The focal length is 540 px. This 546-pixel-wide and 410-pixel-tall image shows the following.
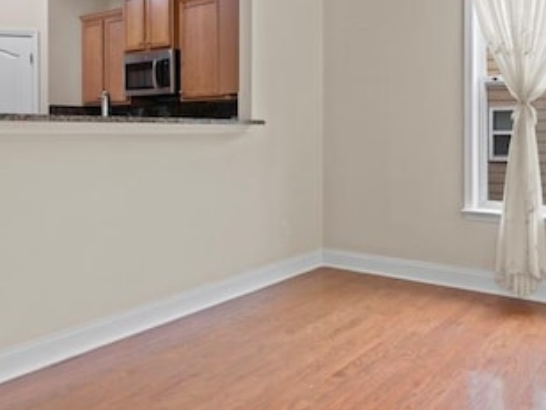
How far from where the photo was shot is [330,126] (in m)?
4.26

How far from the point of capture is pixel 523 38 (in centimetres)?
307

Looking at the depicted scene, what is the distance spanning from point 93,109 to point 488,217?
468cm

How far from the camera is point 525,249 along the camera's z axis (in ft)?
10.3

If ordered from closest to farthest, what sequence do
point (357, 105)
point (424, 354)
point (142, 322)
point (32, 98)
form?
point (424, 354), point (142, 322), point (357, 105), point (32, 98)

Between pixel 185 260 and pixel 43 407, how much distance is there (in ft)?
3.84

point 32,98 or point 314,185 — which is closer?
point 314,185

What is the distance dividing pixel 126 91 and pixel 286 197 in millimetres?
2275

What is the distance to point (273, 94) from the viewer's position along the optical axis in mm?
3899

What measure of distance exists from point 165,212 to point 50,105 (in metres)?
3.80

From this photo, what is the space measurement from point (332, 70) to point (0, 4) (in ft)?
13.4

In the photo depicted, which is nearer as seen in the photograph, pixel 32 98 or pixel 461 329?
pixel 461 329

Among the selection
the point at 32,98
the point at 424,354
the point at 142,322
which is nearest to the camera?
the point at 424,354

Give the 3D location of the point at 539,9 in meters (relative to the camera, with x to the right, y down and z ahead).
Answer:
(1.63, -1.19, 3.00)

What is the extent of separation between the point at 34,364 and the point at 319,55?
2.78 m

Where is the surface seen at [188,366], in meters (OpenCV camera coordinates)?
(-0.37, 0.75, 2.74)

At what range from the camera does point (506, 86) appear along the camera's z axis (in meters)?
3.29

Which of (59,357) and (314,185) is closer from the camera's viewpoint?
(59,357)

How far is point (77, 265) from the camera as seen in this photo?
297 centimetres

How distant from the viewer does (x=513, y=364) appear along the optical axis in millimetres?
2462

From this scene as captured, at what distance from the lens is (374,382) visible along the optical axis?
242 cm

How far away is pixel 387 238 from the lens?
158 inches

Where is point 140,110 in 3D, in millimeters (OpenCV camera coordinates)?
(-1280, -959, 5650)
